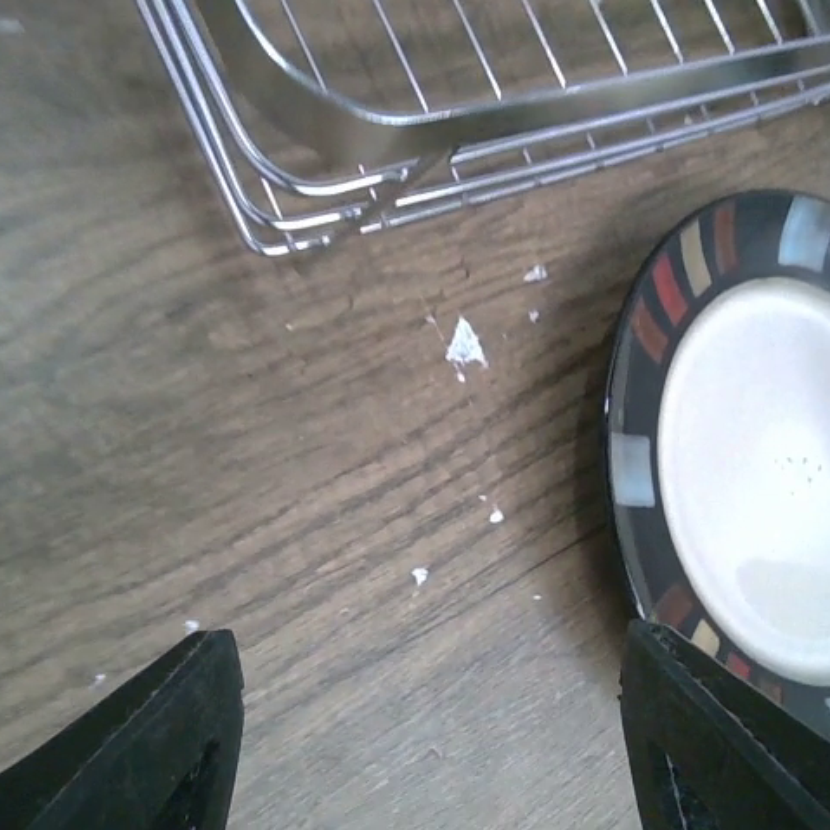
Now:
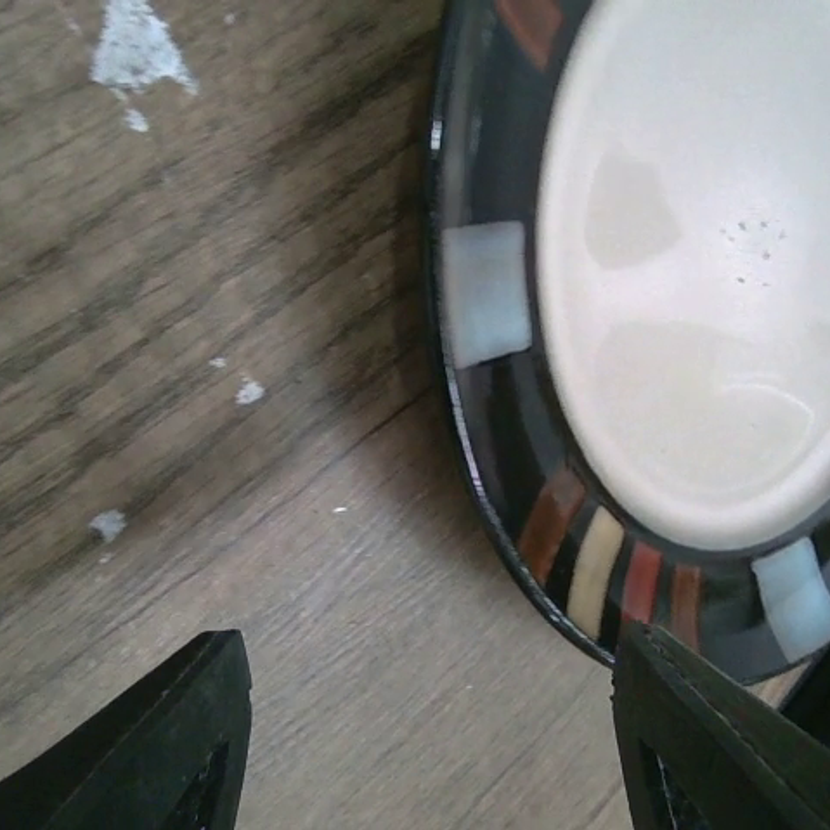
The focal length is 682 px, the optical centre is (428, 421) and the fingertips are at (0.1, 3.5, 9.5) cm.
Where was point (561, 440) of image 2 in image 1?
[676, 570]
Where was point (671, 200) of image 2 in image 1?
[739, 439]
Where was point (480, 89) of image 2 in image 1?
[628, 370]
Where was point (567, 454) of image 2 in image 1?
[680, 580]
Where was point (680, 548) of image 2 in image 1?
[764, 669]
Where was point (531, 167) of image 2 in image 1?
[653, 411]
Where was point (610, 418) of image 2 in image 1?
[707, 565]
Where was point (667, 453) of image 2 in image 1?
[750, 601]
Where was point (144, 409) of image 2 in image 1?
[445, 515]
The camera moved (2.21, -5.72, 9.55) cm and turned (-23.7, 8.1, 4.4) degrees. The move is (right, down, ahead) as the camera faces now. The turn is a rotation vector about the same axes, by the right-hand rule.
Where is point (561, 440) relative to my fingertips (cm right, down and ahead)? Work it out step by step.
Match in image 1: (676, 570)
Lens distortion: small
Corrected for the turn = (676, 570) rotated by (23.7, -8.1, -4.4) degrees = (570, 268)
Shift in y = 268 − 440 = -172 px
Pixels from centre = 268 − 421 = -153 px
Depth = (focal length × move down − pixels from centre × move ahead) / shift = (682 × (-5.72) − (-153) × 9.55) / (-172) = (-3901.04 − (-1461.15)) / (-172) = -2439.89 / (-172) = 14.2 cm
Right of the camera = (x − centre x) × depth / focal length = (561 − 428) × 14.2 / 682 = 2.8 cm
Down from the camera = (y − centre y) × depth / focal length = (440 − 421) × 14.2 / 682 = 0.4 cm
Offset = (right, down, depth) − fingertips = (2.8, 0.4, 14.2) − (0.1, 3.5, 9.5) = (2.7, -3.1, 4.7) cm
Would closing now pinch that exact spot? no
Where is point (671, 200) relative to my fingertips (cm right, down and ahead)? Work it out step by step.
Match in image 1: (739, 439)
Lens distortion: small
Corrected for the turn = (739, 439) rotated by (23.7, -8.1, -4.4) degrees = (638, 128)
Shift in y = 128 − 200 = -72 px
Pixels from centre = 128 − 421 = -293 px
Depth = (focal length × move down − pixels from centre × move ahead) / shift = (682 × (-5.72) − (-293) × 9.55) / (-72) = (-3901.04 − (-2798.15)) / (-72) = -1102.89 / (-72) = 15.3 cm
Right of the camera = (x − centre x) × depth / focal length = (671 − 428) × 15.3 / 682 = 5.5 cm
Down from the camera = (y − centre y) × depth / focal length = (200 − 421) × 15.3 / 682 = -5.0 cm
Offset = (right, down, depth) − fingertips = (5.5, -5.0, 15.3) − (0.1, 3.5, 9.5) = (5.4, -8.5, 5.8) cm
Would closing now pinch that exact spot? no
